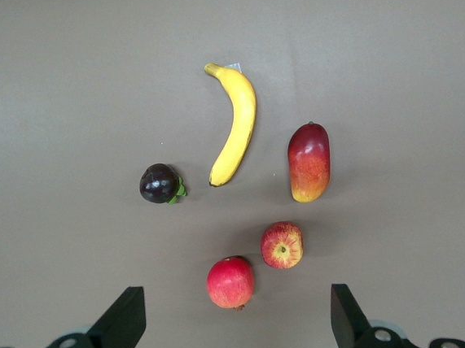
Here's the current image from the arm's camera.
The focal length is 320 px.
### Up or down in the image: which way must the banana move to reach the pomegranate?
down

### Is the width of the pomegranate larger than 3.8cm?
yes

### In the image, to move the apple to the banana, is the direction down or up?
up

